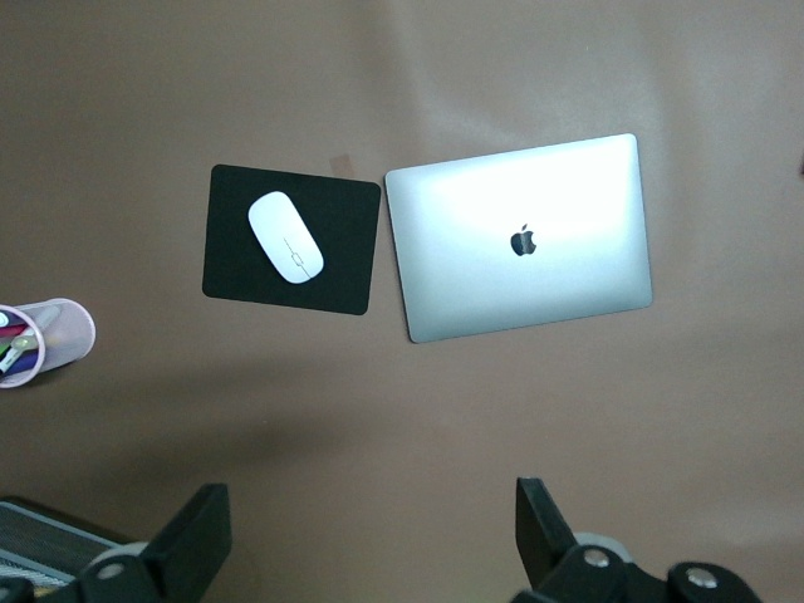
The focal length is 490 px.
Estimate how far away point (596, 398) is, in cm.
61.7
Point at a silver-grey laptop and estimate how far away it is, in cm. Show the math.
Pixel: (529, 238)
Endpoints: (397, 257), (644, 219)
Size in the image = √((644 − 397)² + (257 − 219)²) = 250 px
Real size ≈ 30.3 cm
Depth = focal length × real size / size in the image = 490 × 30.3 / 250 = 59.4 cm
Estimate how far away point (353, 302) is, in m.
0.604
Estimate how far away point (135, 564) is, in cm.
10.6
